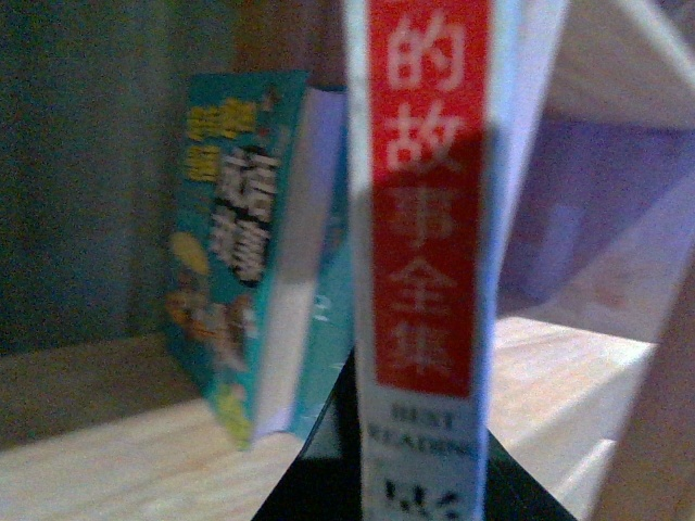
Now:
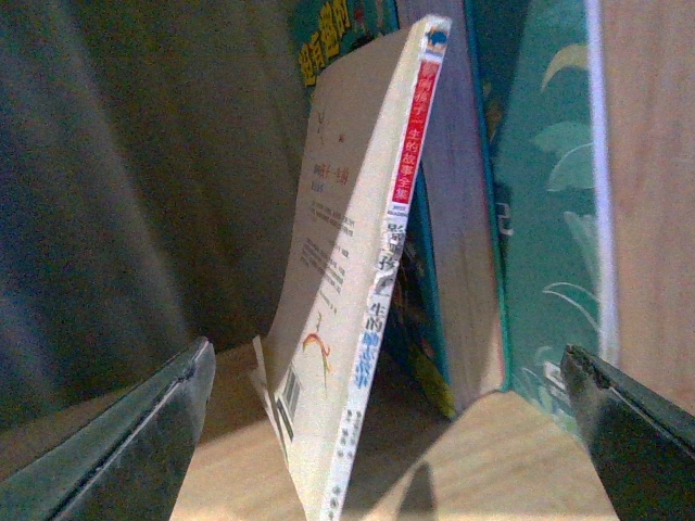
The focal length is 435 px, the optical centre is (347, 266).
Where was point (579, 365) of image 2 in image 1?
on the gripper
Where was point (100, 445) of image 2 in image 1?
on the gripper
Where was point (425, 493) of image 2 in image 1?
out of view
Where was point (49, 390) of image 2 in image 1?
out of view
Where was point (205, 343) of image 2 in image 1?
on the gripper
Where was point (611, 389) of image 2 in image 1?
on the gripper
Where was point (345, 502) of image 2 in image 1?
out of view
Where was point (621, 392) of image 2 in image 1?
on the gripper
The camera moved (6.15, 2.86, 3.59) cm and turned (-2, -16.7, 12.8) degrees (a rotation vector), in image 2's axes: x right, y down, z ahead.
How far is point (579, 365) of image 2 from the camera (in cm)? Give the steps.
Match in image 1: it moves with the camera, so can't triangulate
Estimated depth ≈ 9.5 cm
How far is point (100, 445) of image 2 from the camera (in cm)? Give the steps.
Match in image 1: it moves with the camera, so can't triangulate
Estimated depth ≈ 6.6 cm
